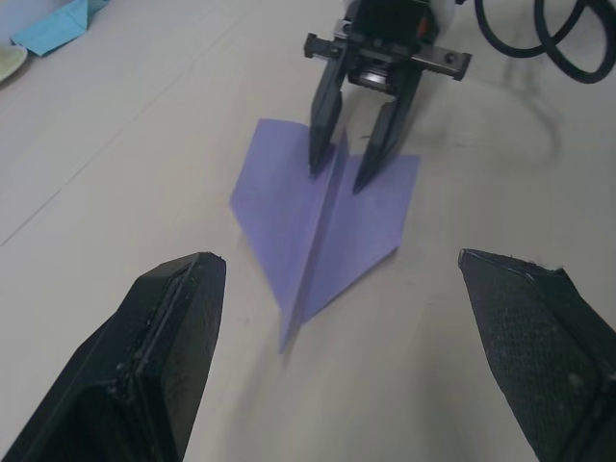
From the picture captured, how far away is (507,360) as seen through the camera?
78mm

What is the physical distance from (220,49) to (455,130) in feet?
0.927

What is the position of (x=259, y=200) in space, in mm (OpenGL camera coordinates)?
(-32, 19, -247)

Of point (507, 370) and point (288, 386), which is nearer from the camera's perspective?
point (507, 370)

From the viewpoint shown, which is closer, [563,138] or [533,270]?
[533,270]

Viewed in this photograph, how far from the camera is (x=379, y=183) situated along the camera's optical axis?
230 mm

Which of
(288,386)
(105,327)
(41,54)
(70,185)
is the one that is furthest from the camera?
(41,54)

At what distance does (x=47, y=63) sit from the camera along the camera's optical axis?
510 millimetres

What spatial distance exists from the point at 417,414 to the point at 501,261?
8.6 centimetres

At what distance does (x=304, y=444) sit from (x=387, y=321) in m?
0.064

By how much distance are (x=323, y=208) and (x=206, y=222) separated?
8.0cm

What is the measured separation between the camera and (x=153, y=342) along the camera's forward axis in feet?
0.196

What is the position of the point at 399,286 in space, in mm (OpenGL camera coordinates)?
(45, -28, -189)

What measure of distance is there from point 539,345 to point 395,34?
0.188 metres

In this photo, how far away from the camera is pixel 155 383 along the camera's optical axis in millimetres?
57

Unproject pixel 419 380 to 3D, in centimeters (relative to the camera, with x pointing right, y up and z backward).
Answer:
(4.5, -6.1, -15.2)

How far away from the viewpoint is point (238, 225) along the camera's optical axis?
241 mm

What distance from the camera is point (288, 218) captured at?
0.233 meters

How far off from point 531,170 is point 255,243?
164 mm

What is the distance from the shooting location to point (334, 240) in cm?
21.5

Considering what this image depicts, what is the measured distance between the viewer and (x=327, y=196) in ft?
0.768

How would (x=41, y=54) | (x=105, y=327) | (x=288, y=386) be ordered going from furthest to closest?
(x=41, y=54), (x=288, y=386), (x=105, y=327)
